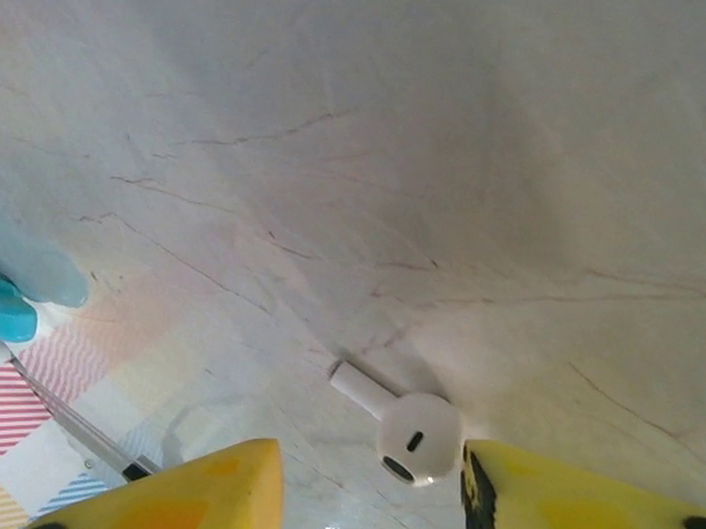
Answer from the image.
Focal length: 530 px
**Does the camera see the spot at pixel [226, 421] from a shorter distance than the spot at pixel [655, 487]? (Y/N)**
N.

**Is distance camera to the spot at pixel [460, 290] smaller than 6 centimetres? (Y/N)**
N.

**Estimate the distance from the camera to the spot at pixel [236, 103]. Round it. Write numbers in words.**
Nine centimetres.

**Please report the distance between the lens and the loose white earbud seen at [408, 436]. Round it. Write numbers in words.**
Nine centimetres.

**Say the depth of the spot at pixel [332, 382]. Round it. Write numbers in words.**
Eleven centimetres.

